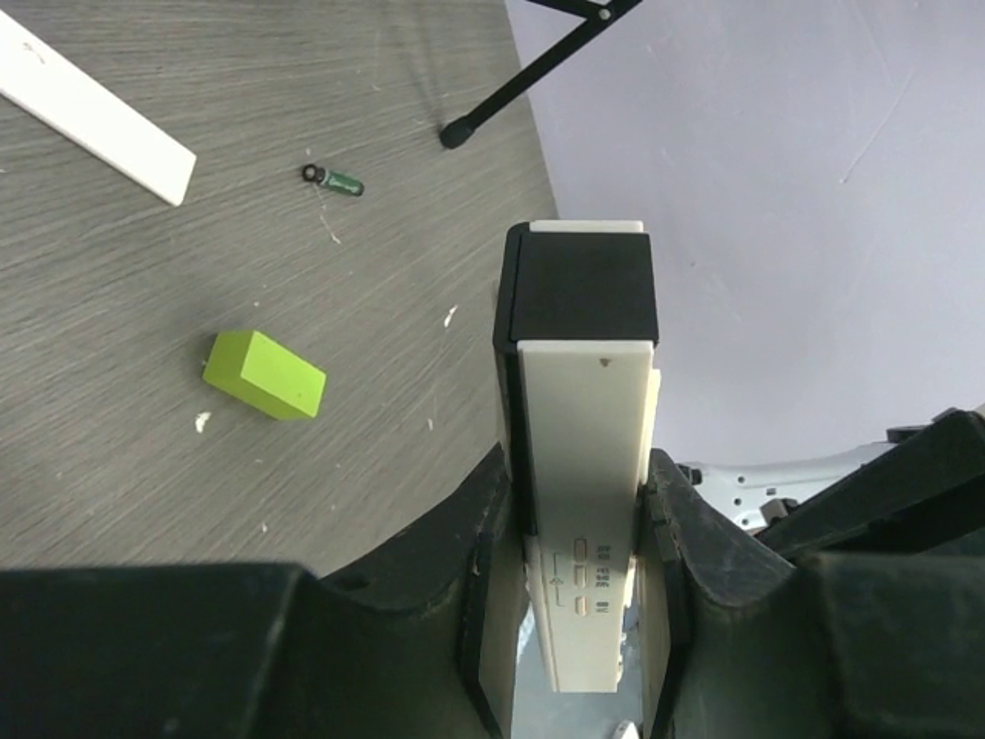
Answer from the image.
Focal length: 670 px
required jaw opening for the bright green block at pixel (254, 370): 3.2 cm
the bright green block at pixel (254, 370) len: 5.5 cm
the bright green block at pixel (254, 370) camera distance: 30.3 cm
